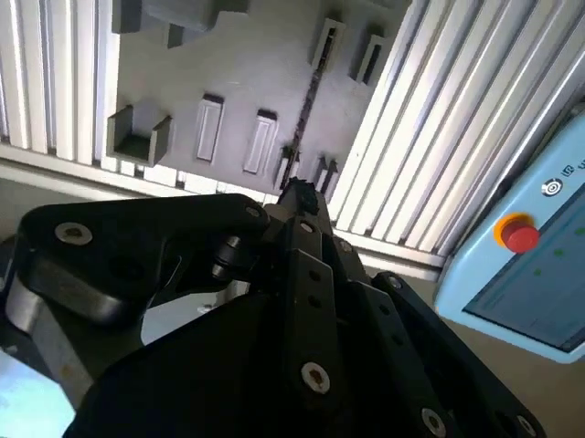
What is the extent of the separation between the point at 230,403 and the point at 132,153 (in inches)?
10.95

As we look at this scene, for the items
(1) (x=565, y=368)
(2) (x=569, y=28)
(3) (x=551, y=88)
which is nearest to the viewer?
(2) (x=569, y=28)

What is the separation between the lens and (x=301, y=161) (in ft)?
1.084

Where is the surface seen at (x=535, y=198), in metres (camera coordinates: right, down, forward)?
(0.221, -0.018, 0.325)

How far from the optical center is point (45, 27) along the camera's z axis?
0.933 ft

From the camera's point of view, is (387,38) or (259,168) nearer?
(387,38)

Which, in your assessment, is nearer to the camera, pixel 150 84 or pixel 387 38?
pixel 387 38

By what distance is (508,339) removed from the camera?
16.49 inches

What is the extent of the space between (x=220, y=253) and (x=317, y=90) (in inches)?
9.16

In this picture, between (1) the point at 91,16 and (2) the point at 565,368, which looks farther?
(2) the point at 565,368

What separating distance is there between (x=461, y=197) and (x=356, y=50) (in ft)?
0.589

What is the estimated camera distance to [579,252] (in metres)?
0.361

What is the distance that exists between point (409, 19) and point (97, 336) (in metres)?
0.309

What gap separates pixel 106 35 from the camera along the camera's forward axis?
0.285 meters

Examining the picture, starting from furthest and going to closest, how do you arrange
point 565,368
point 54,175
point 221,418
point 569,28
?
1. point 565,368
2. point 54,175
3. point 569,28
4. point 221,418

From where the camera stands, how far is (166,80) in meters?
0.296

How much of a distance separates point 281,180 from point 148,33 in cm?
15.6

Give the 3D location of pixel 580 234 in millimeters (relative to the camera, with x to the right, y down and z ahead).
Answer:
(284, 16, 351)

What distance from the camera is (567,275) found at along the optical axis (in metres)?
0.375

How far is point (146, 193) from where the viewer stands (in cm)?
36.0

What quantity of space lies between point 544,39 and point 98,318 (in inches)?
14.40

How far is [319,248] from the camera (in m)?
0.111

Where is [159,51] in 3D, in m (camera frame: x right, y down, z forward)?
(-0.105, -0.133, 0.285)
